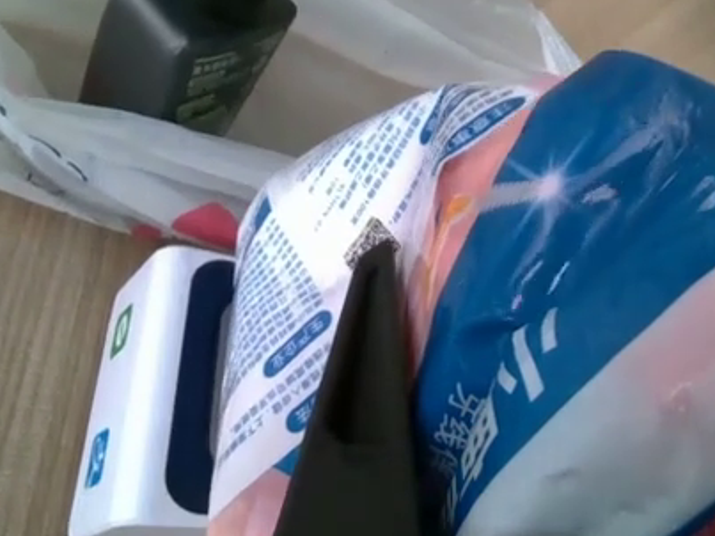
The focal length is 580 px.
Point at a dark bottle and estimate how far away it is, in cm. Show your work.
Pixel: (190, 54)
Endpoints: (99, 22), (266, 64)
Size in pixels = sqrt((266 - 99)**2 + (64 - 22)**2) = 172 px
Actual size ~ 5.9 cm
Depth = focal length * actual size / size in pixels = 580 * 5.9 / 172 = 19.9 cm
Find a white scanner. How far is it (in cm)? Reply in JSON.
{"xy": [144, 425], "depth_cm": 16.6}
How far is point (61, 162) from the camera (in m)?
0.212
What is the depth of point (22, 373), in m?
0.194
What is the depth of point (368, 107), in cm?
33.4
